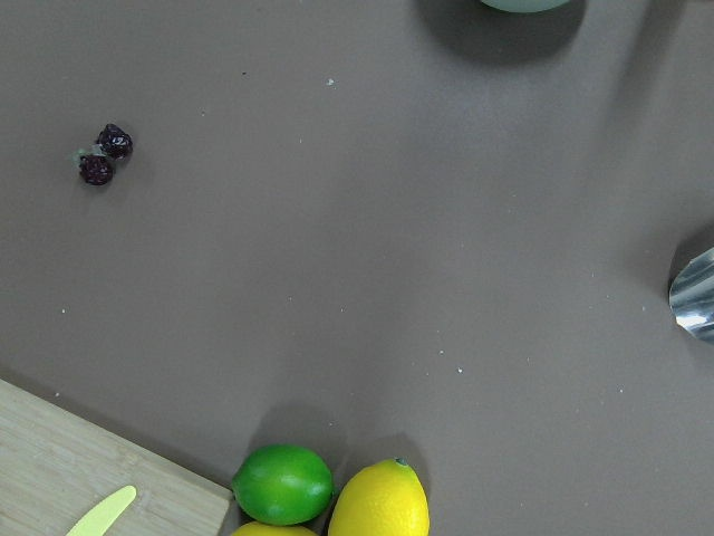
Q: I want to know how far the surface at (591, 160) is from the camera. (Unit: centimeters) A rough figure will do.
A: 39cm
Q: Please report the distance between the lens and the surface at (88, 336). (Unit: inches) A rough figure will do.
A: 16in
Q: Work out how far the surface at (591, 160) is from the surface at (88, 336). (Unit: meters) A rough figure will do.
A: 0.42m
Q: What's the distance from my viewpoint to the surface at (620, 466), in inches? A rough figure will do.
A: 15in
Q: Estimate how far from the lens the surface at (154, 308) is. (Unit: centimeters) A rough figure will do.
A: 42cm
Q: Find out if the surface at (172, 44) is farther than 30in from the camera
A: Nope
